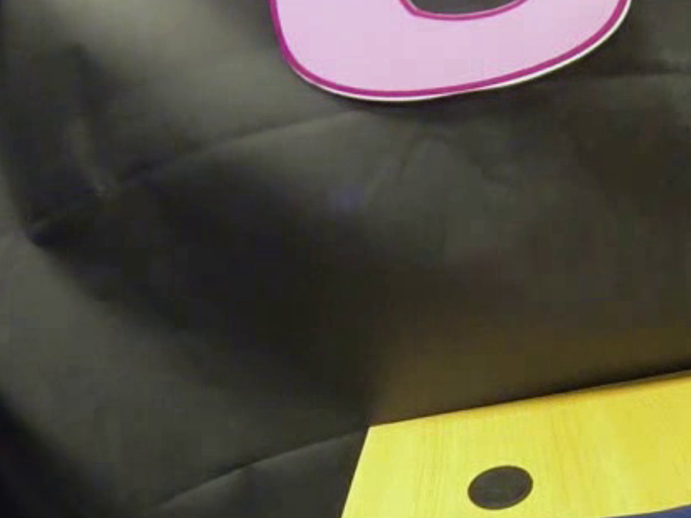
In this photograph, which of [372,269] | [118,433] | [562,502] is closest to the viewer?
[562,502]

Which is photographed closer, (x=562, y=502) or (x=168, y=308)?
(x=562, y=502)

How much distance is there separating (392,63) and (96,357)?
0.411 m

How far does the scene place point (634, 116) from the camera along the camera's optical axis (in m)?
0.362

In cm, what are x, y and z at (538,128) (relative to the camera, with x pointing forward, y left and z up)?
(38.1, -13.4, 11.7)

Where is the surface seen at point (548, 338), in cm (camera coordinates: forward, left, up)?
(44.3, -17.8, -7.8)

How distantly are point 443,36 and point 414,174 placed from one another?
123 millimetres

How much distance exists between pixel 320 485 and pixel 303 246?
29.3 cm

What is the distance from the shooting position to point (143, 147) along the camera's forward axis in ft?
1.433

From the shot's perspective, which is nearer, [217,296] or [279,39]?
[279,39]

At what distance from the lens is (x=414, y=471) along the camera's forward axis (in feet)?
1.434

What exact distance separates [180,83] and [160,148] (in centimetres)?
6.2

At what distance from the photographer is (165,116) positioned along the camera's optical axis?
425mm

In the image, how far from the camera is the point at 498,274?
42.9 centimetres

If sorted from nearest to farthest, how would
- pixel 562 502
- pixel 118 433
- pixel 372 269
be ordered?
1. pixel 562 502
2. pixel 372 269
3. pixel 118 433

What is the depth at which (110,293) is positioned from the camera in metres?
0.491

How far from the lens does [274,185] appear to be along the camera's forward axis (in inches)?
16.98

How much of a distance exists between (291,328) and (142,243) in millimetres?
167

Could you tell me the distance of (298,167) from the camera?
1.389 feet

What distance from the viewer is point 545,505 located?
0.338 m

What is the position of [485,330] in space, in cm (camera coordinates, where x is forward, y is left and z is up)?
(45.1, -12.1, -7.0)

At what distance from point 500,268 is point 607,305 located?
104 millimetres

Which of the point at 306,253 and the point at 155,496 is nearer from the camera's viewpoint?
the point at 306,253
